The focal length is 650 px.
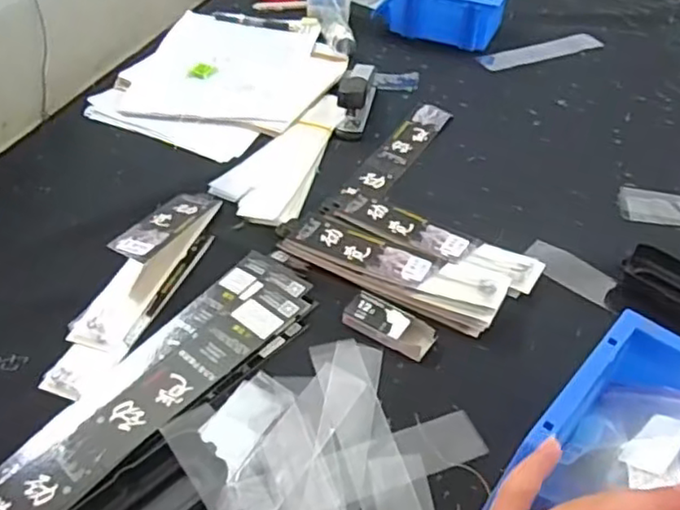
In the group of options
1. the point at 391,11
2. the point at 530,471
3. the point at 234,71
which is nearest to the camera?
the point at 530,471

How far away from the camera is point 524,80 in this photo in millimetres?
861

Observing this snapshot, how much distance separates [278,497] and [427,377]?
6.03 inches

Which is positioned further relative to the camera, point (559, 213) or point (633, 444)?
point (559, 213)

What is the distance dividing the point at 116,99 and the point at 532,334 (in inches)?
21.53

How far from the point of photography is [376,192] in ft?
2.25

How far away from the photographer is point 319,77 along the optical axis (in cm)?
83.0

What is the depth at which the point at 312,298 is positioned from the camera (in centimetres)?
57.8

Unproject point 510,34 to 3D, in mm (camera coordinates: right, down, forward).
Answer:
(252, -327, 965)

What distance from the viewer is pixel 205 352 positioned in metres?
0.52

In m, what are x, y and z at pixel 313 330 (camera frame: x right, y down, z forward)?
(-0.023, 0.065, 0.556)

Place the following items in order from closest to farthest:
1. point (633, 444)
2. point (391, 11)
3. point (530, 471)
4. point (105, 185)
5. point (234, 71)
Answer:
point (530, 471) → point (633, 444) → point (105, 185) → point (234, 71) → point (391, 11)

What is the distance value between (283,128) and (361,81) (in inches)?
4.22

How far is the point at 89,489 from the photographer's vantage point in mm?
440

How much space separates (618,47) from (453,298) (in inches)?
22.63

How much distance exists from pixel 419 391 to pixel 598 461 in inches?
5.51

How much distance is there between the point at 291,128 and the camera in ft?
2.47

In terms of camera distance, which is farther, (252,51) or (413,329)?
(252,51)

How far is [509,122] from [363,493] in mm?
501

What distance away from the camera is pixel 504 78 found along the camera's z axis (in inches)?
33.95

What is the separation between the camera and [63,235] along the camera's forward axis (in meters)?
0.61

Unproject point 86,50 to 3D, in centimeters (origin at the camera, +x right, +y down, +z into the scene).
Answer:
(-67.7, -54.5, 172.3)

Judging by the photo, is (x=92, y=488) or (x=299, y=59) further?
(x=299, y=59)
